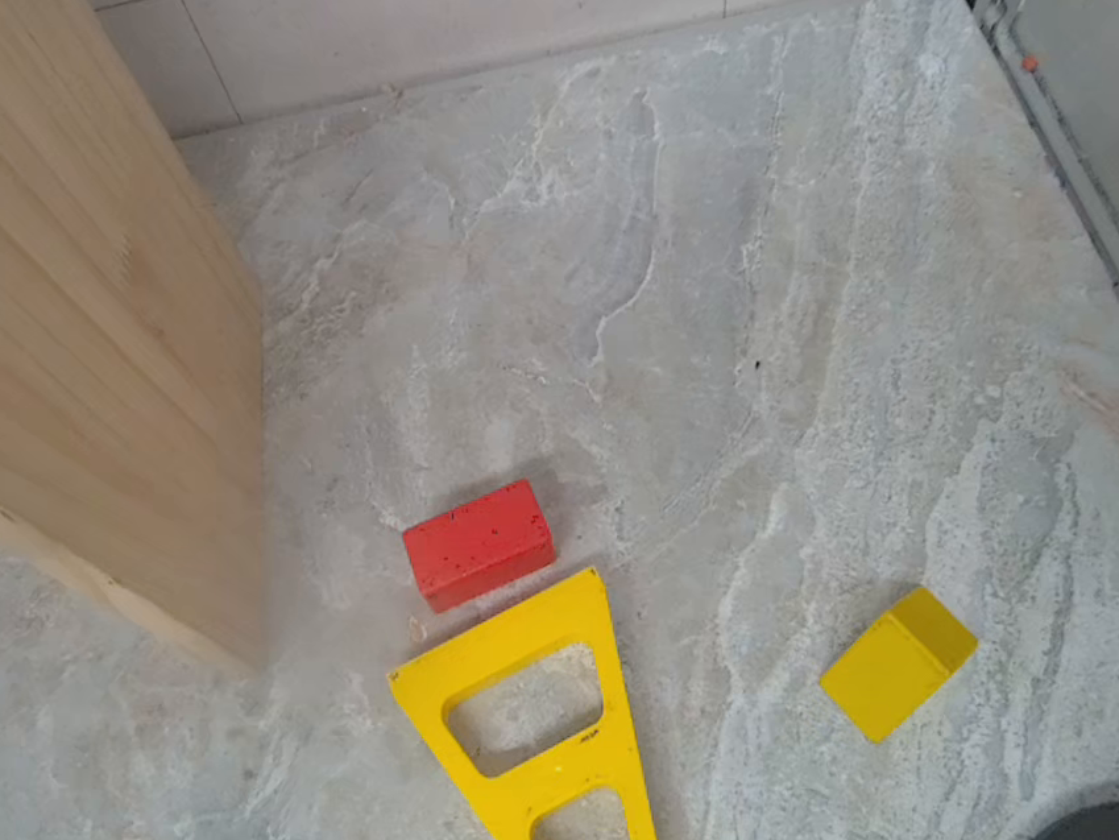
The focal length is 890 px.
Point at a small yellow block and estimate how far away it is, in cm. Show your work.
Pixel: (898, 662)
Edges: (847, 715), (951, 612)
Size in the image = √((951 − 847)² + (715 − 612)²) = 146 px
Physical size ≈ 5.5 cm
Distance = focal length × physical size ÷ size in the image = 890 × 5.5 ÷ 146 = 33.5 cm
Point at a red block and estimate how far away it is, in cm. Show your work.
Pixel: (479, 543)
Edges: (413, 577), (544, 518)
Size in the image = √((544 − 413)² + (577 − 518)²) = 144 px
Physical size ≈ 5.9 cm
Distance = focal length × physical size ÷ size in the image = 890 × 5.9 ÷ 144 = 36.5 cm
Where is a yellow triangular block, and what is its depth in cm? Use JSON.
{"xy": [530, 772], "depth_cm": 34.2}
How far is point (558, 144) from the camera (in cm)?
50.1
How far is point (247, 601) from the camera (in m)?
0.384
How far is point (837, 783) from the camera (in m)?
0.338
